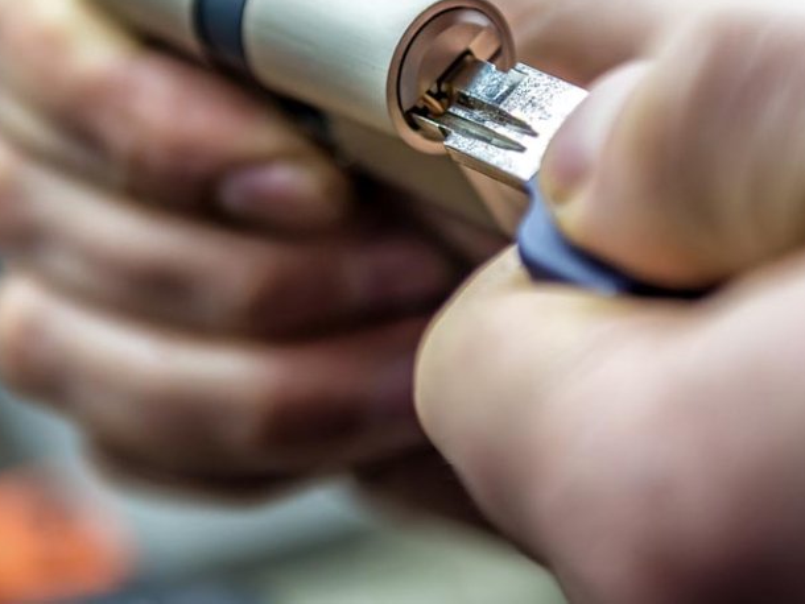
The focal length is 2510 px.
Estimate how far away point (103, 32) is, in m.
0.354
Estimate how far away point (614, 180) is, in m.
0.236
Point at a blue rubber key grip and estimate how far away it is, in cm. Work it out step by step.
Position in the image: (574, 261)
Edge pixels: (516, 231), (696, 300)
Apparent size = sqrt((696 - 516)^2 + (300 - 231)^2) = 193 px
Physical size: about 1.9 cm
Depth = focal length * physical size / apparent size = 2510 * 1.9 / 193 = 24.7 cm
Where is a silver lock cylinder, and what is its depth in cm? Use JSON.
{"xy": [280, 1], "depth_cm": 29.5}
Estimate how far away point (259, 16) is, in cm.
30.0
